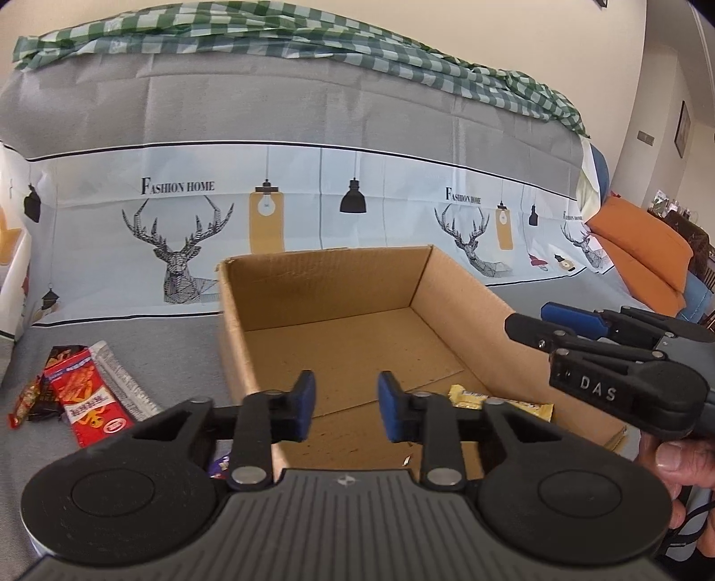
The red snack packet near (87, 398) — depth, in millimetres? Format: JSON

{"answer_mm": 237}

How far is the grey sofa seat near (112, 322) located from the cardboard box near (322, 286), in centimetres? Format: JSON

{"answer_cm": 28.7}

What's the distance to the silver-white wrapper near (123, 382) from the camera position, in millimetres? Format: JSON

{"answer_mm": 292}

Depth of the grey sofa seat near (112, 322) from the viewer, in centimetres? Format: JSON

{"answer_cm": 35.8}

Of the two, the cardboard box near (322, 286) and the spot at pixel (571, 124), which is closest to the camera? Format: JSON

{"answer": "cardboard box near (322, 286)"}

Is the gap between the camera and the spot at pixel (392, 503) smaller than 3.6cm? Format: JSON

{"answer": false}

